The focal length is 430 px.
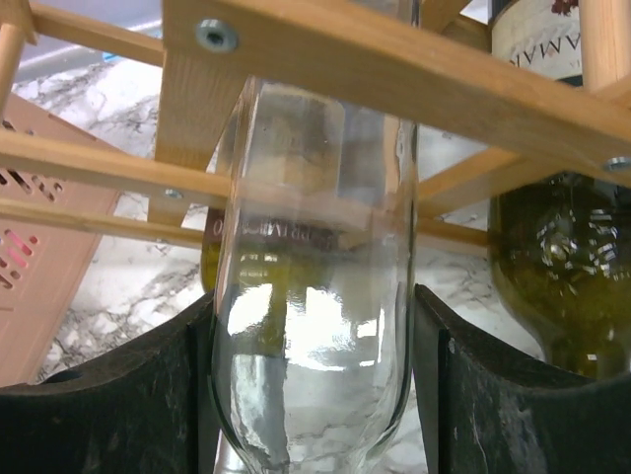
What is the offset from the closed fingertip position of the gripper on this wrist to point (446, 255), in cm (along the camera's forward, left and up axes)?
(12.6, -8.3, 0.8)

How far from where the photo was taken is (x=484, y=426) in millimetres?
69

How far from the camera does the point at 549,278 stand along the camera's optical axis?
159 millimetres

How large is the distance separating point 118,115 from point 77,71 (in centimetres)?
10.9

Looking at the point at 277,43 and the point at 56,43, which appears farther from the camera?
the point at 56,43

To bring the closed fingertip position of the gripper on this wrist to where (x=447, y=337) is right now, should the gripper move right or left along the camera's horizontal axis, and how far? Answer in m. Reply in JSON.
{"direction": "right", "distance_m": 0.027}

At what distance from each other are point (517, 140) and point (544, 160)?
0.015 meters

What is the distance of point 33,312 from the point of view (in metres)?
0.387

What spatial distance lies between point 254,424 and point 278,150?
76 mm

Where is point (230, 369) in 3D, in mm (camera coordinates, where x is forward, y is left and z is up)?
(116, 23, -36)

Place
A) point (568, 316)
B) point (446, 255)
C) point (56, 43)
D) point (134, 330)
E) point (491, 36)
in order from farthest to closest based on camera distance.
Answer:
point (56, 43) > point (134, 330) > point (446, 255) > point (491, 36) > point (568, 316)

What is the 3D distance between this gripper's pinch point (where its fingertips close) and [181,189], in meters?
0.070

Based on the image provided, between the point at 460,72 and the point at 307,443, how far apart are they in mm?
100

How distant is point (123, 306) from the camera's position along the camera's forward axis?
38.5 centimetres

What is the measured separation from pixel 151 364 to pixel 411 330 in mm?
75

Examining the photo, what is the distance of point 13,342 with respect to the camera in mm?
381

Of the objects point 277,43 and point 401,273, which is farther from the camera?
point 401,273

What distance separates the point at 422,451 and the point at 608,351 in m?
0.140

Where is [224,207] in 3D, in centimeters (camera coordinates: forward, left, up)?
(18.2, 3.8, 1.2)

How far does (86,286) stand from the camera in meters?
0.411

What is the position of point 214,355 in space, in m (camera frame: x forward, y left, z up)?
(0.119, 0.028, -0.033)

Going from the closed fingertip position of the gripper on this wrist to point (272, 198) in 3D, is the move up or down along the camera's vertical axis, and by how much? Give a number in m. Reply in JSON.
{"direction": "up", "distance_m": 0.031}

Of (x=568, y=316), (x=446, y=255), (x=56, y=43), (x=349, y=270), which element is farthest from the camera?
(x=56, y=43)

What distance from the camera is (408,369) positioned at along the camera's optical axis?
0.408 feet

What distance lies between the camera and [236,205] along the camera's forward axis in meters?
0.130

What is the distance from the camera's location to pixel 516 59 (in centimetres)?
17.9
